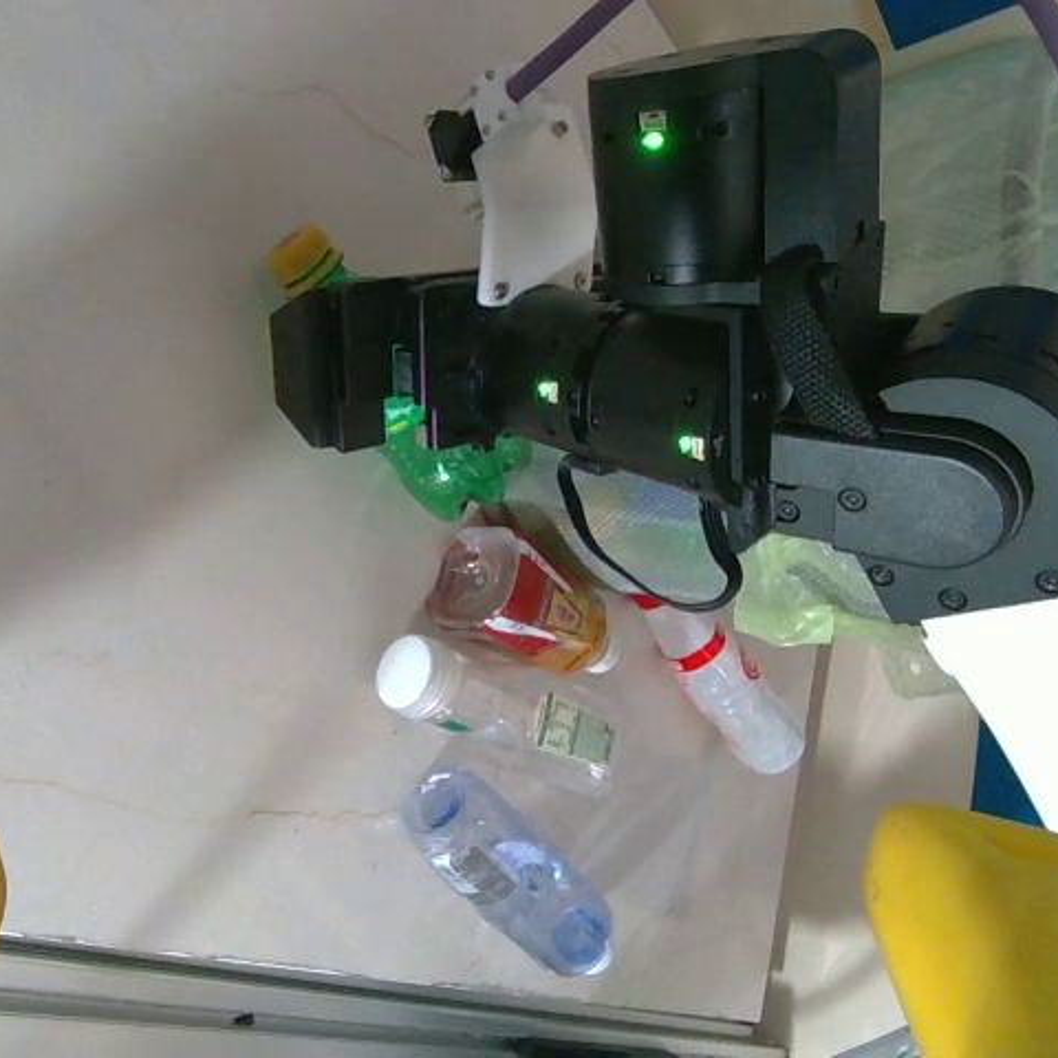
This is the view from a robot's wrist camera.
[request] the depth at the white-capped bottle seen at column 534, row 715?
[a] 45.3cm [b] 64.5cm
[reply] [a] 45.3cm
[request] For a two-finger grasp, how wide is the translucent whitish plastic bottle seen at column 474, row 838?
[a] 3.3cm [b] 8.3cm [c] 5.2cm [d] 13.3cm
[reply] [c] 5.2cm
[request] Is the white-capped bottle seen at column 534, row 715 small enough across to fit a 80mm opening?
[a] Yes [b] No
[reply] [a] Yes
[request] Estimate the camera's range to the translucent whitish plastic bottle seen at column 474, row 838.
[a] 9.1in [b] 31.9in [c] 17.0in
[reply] [c] 17.0in
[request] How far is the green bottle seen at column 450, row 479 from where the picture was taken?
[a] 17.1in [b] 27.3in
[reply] [a] 17.1in
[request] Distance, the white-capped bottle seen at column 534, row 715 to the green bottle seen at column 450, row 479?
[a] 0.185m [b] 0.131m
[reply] [b] 0.131m
